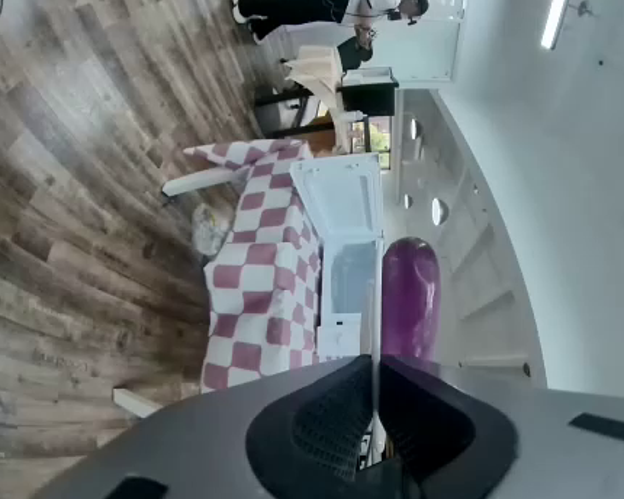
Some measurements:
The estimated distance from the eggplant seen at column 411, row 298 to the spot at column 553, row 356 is 193.2 centimetres.
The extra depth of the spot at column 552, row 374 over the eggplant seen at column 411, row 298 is 70.0 centimetres.
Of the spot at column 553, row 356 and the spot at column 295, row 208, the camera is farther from the spot at column 553, row 356.
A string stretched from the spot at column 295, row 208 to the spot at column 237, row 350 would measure 41.6 centimetres.
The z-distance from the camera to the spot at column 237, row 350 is 53.1 centimetres.
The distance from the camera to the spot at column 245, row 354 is 52.0 centimetres.
